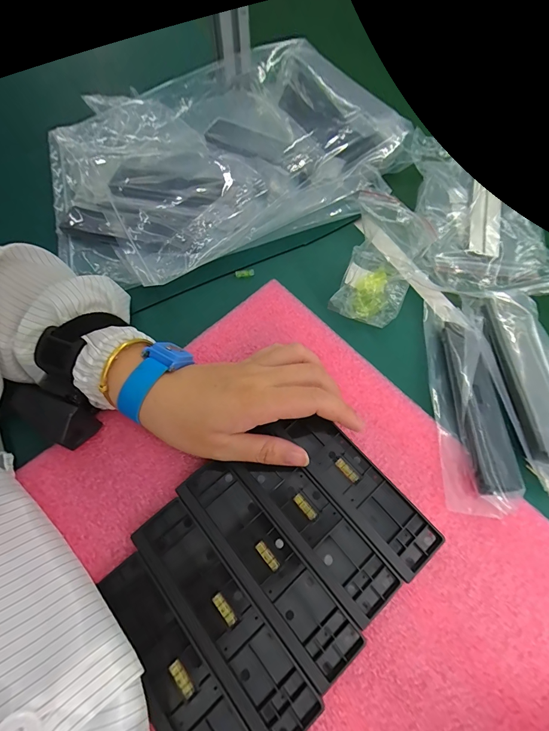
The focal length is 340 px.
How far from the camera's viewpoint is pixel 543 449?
0.891ft

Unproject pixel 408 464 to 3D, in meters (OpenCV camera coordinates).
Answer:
(0.108, 0.080, 0.274)

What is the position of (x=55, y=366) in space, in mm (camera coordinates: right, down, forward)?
(-171, 1, 266)

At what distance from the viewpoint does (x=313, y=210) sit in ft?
1.293

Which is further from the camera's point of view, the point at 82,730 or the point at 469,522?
the point at 469,522

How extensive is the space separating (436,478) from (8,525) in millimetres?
296

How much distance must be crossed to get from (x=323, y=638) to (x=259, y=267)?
1.107ft

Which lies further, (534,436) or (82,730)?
(534,436)

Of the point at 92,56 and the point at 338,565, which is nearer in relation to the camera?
the point at 338,565

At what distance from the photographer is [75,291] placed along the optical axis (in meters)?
0.277

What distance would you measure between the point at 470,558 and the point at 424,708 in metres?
0.095

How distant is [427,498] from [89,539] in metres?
0.258

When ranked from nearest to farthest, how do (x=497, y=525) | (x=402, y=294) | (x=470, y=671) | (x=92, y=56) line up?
(x=470, y=671), (x=497, y=525), (x=402, y=294), (x=92, y=56)

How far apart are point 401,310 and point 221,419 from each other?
220mm

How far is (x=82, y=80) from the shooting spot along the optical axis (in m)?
0.464

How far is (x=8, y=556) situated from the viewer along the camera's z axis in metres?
0.198

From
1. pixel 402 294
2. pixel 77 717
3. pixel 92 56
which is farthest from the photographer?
pixel 92 56

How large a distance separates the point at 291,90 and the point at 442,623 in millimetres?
609

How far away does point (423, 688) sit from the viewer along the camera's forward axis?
21.8 centimetres

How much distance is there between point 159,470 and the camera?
0.895 ft

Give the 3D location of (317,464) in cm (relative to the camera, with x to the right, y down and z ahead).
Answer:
(3.4, 7.9, 26.9)

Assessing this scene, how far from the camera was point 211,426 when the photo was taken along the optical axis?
0.760 ft

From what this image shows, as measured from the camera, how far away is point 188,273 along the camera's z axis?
356 mm
